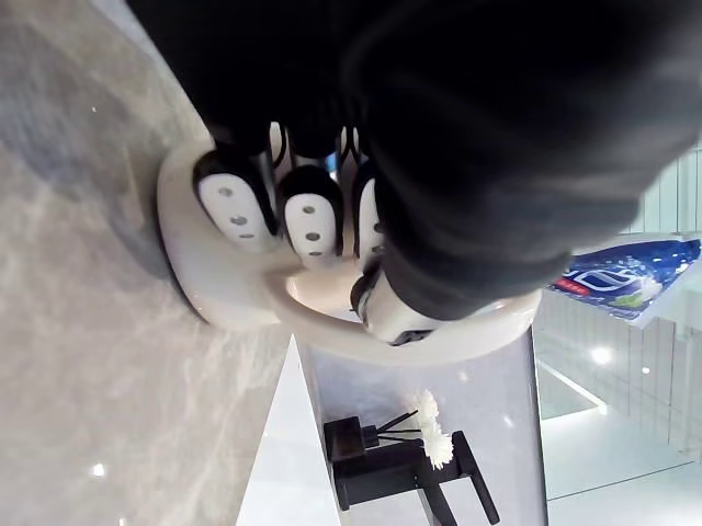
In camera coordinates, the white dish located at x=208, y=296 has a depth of 12.0cm.
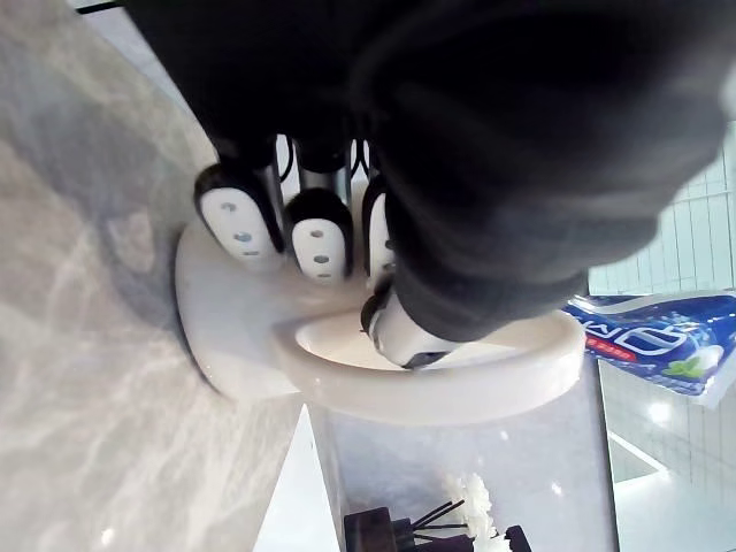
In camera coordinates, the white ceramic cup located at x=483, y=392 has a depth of 10.8cm.
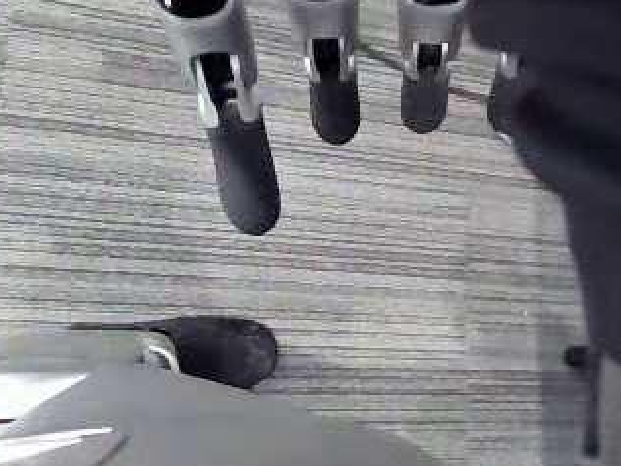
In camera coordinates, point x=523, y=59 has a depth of 6.9cm.
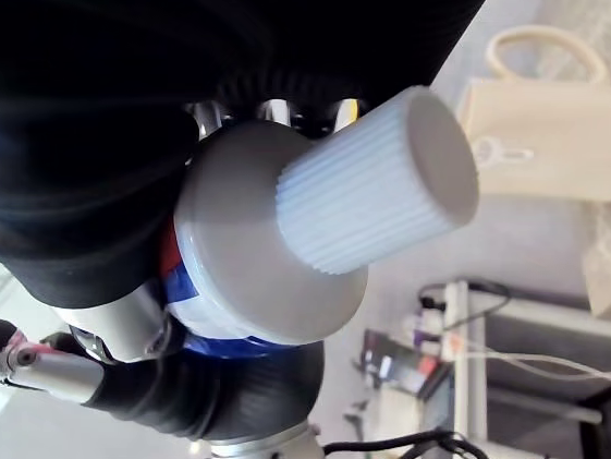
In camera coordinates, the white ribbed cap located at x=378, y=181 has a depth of 6.9cm.
